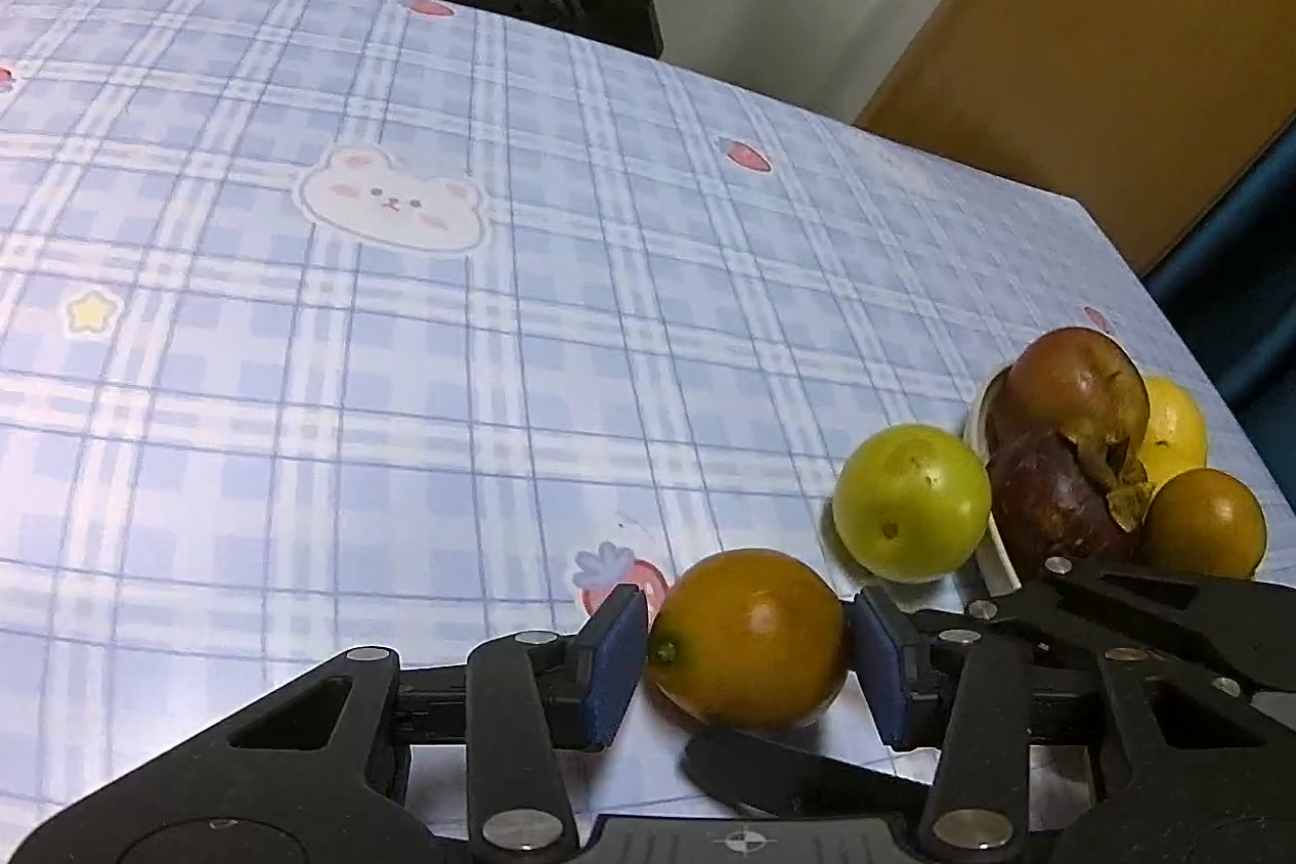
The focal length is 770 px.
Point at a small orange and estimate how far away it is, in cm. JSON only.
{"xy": [747, 641], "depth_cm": 14.2}
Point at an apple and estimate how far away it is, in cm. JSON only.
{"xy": [1069, 386], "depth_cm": 26.0}
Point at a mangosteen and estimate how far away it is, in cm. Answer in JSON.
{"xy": [1057, 503], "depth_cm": 21.8}
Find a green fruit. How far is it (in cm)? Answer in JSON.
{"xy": [911, 500], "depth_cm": 20.8}
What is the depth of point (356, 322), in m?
0.189
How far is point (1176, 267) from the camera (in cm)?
66.2
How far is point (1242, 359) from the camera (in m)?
0.618
